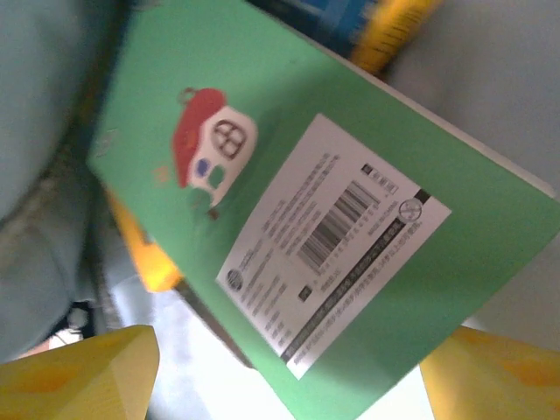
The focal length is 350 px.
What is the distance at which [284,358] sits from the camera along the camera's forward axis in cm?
9.6

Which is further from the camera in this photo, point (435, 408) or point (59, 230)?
point (59, 230)

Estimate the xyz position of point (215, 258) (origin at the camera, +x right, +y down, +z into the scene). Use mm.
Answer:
(-21, 14, 112)

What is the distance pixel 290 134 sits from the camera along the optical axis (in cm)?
9.4

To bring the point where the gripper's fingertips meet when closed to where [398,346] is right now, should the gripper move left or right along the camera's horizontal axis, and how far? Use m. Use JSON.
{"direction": "right", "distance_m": 0.025}

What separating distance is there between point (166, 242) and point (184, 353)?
0.093m

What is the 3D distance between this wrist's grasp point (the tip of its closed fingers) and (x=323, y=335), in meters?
0.011

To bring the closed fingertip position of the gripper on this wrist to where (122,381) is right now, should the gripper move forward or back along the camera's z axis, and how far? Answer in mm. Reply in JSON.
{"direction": "back", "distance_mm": 18}

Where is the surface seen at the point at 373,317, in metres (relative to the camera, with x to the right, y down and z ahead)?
(0.022, 0.024, 0.081)

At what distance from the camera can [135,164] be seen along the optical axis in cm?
13.9

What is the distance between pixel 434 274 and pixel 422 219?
12 mm

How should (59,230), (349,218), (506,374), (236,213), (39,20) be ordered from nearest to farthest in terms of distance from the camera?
(506,374)
(349,218)
(236,213)
(39,20)
(59,230)

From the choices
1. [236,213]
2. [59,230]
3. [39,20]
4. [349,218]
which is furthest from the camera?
[59,230]

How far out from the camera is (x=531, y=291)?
0.312ft

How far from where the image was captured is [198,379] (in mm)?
184

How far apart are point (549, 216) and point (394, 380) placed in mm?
47

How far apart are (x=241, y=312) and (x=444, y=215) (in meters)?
0.064

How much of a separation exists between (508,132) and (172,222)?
0.111 meters

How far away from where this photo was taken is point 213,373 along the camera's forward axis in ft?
0.580

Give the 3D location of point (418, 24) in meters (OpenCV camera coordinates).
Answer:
(0.046, -0.062, 0.113)

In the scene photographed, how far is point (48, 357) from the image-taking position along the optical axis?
0.072 m

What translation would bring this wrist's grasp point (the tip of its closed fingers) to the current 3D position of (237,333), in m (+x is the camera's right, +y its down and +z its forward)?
(-0.015, 0.002, 0.013)

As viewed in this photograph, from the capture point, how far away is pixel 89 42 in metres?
0.160

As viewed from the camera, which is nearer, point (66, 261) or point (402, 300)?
point (402, 300)

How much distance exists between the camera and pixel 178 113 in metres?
0.122

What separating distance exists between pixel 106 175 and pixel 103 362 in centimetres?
10.4

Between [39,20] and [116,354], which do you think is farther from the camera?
[39,20]
